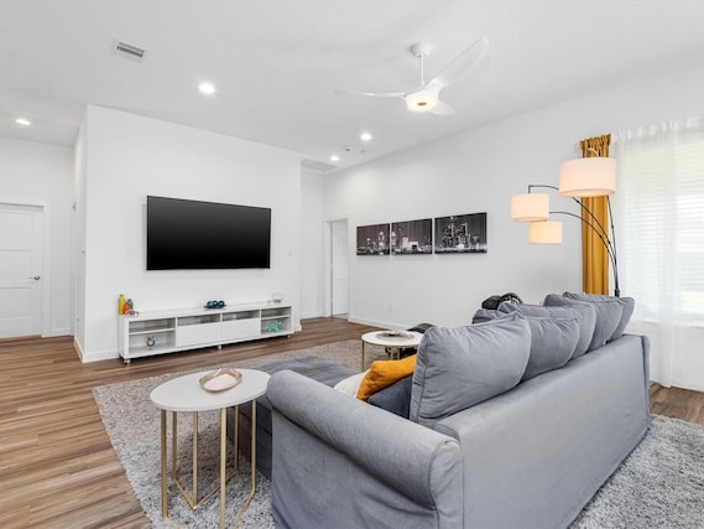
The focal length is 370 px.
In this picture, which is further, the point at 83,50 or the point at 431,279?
the point at 431,279

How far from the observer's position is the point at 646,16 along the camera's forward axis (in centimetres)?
266

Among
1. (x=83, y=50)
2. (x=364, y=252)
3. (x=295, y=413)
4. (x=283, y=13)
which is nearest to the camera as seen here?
(x=295, y=413)

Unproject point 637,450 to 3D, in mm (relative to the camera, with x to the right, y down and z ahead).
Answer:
(1748, 1134, 2204)

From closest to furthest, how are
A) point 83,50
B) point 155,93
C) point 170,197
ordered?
point 83,50
point 155,93
point 170,197

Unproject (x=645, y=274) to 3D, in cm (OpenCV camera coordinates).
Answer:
(283, 10, 347)

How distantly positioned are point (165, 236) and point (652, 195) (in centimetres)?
533

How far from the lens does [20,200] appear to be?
549cm

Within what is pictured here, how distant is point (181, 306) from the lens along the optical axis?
488 cm

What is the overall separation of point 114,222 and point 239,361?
2192 mm

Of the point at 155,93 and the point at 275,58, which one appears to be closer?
the point at 275,58

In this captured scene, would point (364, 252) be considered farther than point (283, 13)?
Yes

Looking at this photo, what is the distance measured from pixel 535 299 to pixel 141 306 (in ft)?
15.6

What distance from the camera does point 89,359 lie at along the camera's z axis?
4.26m

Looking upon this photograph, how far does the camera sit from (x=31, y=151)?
5587 mm

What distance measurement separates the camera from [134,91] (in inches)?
155

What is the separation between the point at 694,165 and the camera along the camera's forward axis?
3.18 meters

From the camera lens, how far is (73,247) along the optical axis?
5713 mm

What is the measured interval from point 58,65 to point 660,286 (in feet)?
19.3

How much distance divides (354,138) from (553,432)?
15.4ft

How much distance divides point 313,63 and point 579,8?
213 centimetres

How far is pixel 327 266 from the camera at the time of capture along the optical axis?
24.6 ft

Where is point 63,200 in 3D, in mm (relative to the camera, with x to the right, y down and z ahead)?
(-4392, -982, 5823)
